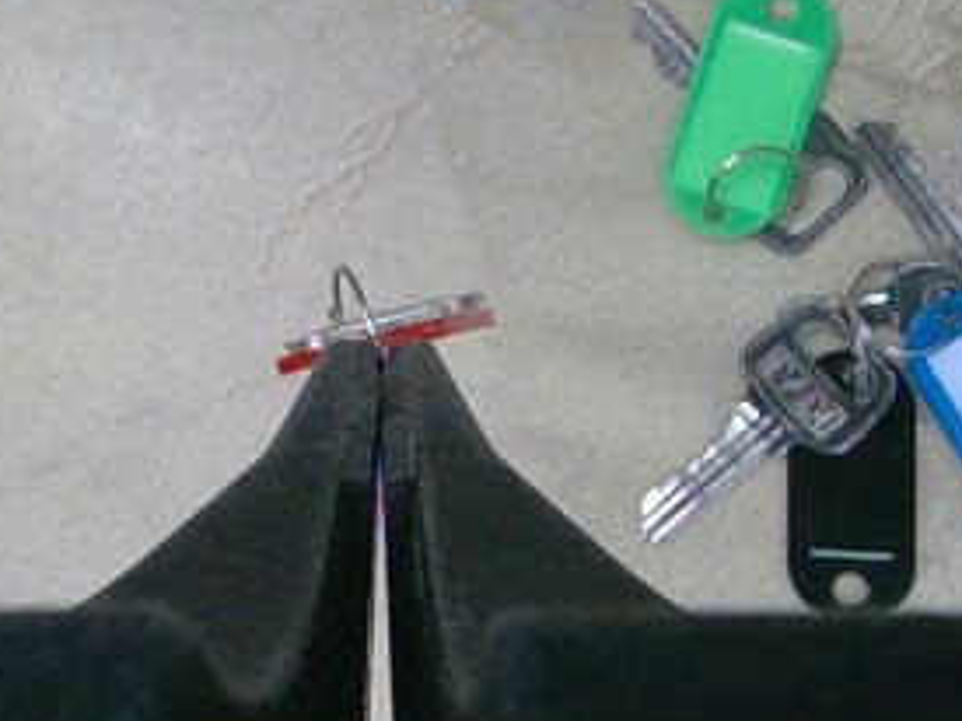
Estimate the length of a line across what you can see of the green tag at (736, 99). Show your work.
Real span ≈ 2.2 cm
Endpoints: (694, 86), (811, 122)
Apparent span = sqrt((811 - 694)^2 + (122 - 86)^2) = 122 px
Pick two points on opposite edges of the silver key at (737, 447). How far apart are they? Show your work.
Real span ≈ 4.4 cm
Endpoints: (640, 529), (828, 372)
Apparent span = sqrt((828 - 640)^2 + (529 - 372)^2) = 245 px
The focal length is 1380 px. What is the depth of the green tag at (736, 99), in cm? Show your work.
Distance = focal length * real span / apparent span = 1380 * 2.2 / 122 = 24.9 cm
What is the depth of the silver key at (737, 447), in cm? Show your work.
Distance = focal length * real span / apparent span = 1380 * 4.4 / 245 = 24.8 cm
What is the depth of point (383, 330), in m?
0.261
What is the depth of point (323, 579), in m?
0.084
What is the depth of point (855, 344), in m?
0.243
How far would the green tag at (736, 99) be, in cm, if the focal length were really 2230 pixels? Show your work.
Distance = focal length * real span / apparent span = 2230 * 2.2 / 122 = 40.2 cm
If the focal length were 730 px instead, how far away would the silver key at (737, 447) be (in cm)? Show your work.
Distance = focal length * real span / apparent span = 730 * 4.4 / 245 = 13.1 cm
